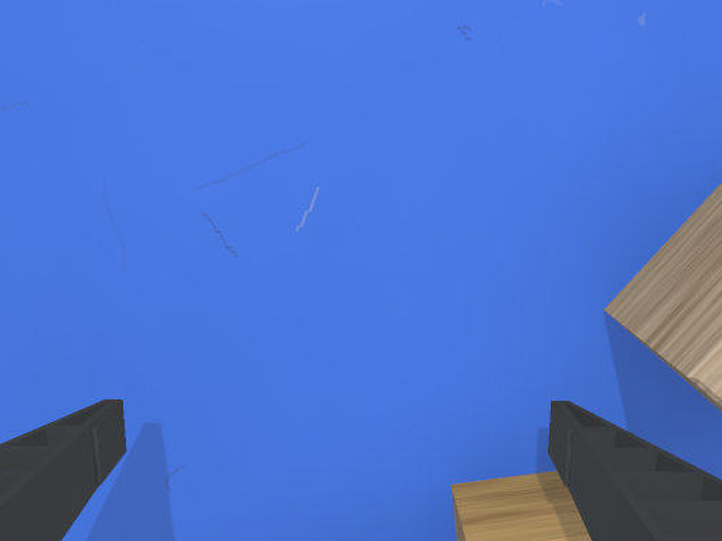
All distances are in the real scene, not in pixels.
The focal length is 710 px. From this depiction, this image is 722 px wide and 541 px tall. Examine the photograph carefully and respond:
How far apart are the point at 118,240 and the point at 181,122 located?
34mm

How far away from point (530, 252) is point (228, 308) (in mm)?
80

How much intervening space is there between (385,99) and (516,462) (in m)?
0.106

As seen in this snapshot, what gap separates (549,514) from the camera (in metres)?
0.179

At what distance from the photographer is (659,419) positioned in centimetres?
19.6

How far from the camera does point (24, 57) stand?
0.172m

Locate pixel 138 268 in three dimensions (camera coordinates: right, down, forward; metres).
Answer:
(-0.057, -0.001, 0.184)

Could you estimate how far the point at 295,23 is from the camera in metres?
0.171

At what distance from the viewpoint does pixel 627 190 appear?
0.595ft

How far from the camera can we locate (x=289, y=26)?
0.171 meters

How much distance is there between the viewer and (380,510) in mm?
201

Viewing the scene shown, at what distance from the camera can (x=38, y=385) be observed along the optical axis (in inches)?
7.51

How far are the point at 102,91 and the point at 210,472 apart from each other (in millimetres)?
104

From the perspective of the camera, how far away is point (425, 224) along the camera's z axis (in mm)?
183

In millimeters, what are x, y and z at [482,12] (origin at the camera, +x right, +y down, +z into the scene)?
(29, -63, 171)

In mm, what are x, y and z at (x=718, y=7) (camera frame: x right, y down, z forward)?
(88, -65, 171)
